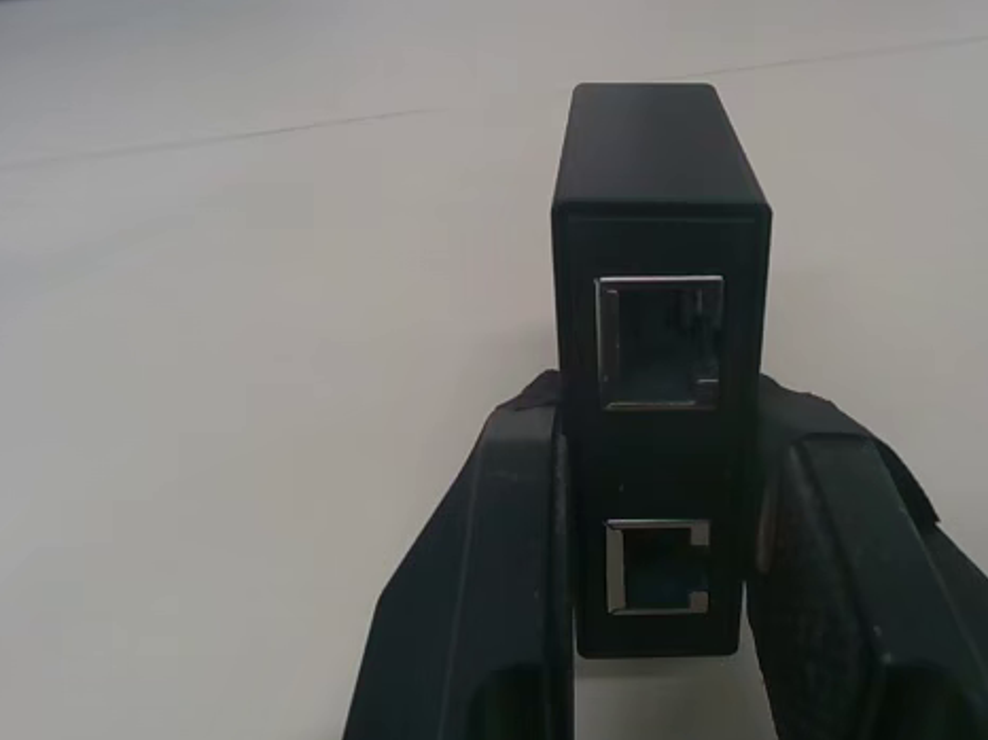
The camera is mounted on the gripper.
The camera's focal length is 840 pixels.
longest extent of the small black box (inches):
3
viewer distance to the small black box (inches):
3
